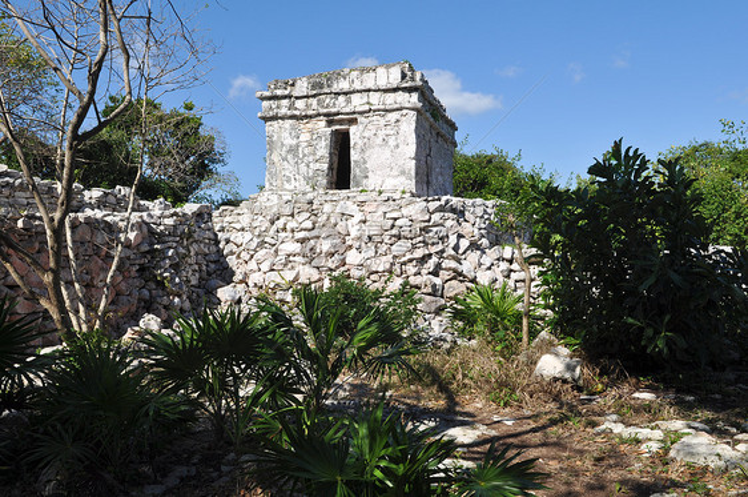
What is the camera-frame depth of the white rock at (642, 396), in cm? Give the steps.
Opposite edges: (631, 394), (657, 397)
Real size across the view ≈ 24.4 cm
Apparent size = √((657 - 631)² + (397 - 394)²) = 26 px
Focal length ≈ 550 px
Distance = focal length × real size / apparent size = 550 × 24.4 / 26 = 516.2 cm
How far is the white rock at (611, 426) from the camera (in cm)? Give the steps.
Opposite edges: (594, 428), (623, 430)
Real size across the view ≈ 24.0 cm
Apparent size = √((623 - 594)² + (430 - 428)²) = 29 px
Distance = focal length × real size / apparent size = 550 × 24.0 / 29 = 455.2 cm
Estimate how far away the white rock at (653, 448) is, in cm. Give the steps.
Opposite edges: (640, 446), (663, 446)
Real size across the view ≈ 17.6 cm
Apparent size = 663 - 640 = 23 px
Distance = focal length × real size / apparent size = 550 × 17.6 / 23 = 420.9 cm
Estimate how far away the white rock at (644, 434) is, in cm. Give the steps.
Opposite edges: (620, 431), (664, 436)
Real size across the view ≈ 34.8 cm
Apparent size = √((664 - 620)² + (436 - 431)²) = 44 px
Distance = focal length × real size / apparent size = 550 × 34.8 / 44 = 435.0 cm
